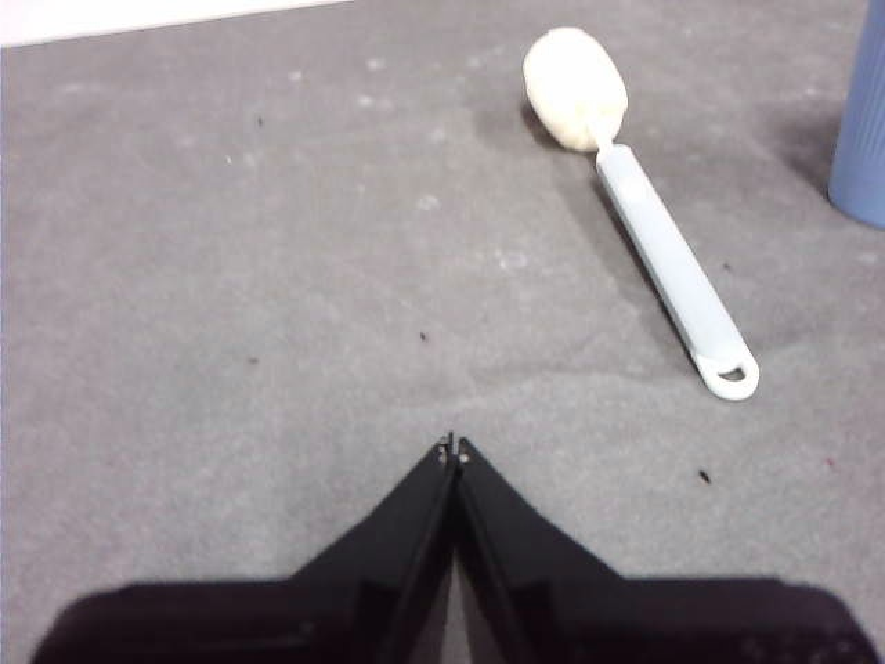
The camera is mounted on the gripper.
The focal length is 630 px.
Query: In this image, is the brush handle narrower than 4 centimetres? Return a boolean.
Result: True
